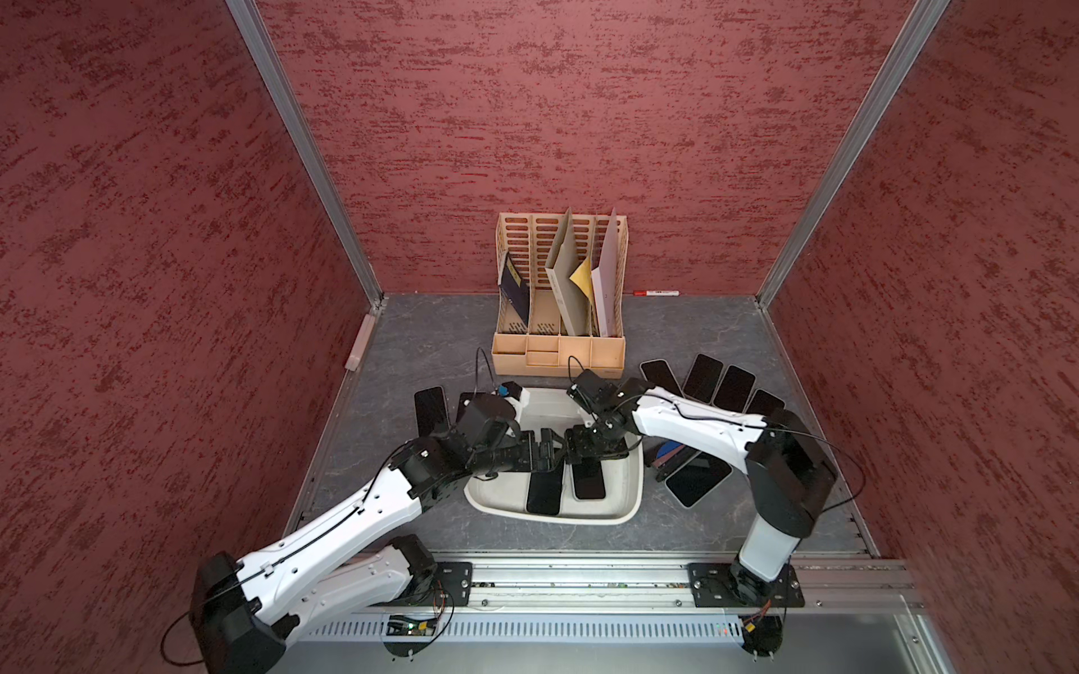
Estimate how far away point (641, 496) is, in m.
0.784
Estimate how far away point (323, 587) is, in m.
0.521
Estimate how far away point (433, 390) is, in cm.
100.1
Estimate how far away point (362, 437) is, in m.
0.946
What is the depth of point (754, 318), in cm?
119.8
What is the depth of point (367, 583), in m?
0.567
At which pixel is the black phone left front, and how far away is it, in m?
(431, 402), 0.997 m
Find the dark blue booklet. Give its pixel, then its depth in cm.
(514, 285), 113.8 cm
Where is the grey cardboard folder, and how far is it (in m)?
(576, 304), 1.029 m
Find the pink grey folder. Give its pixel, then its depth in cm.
(604, 306), 95.9 cm
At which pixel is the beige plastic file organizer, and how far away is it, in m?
(562, 280), 0.916 m
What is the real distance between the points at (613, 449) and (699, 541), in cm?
27.8
